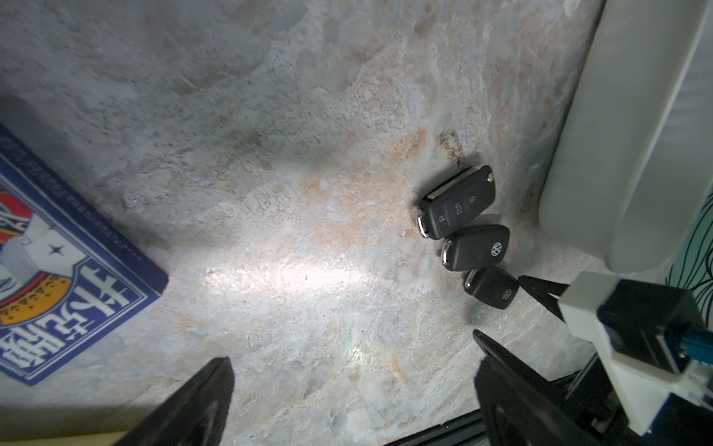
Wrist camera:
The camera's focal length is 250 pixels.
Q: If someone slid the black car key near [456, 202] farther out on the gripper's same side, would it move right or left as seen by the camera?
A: right
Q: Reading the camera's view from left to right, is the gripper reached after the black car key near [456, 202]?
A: no
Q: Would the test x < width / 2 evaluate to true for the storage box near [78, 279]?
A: yes
